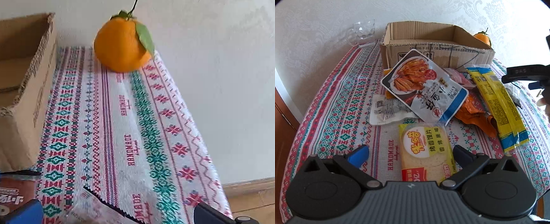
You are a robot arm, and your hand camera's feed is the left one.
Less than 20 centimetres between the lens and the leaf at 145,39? No
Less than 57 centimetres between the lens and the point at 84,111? Yes
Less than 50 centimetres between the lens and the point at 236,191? No
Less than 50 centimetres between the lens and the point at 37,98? Yes
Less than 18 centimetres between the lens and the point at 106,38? No
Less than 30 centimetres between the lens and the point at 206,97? No
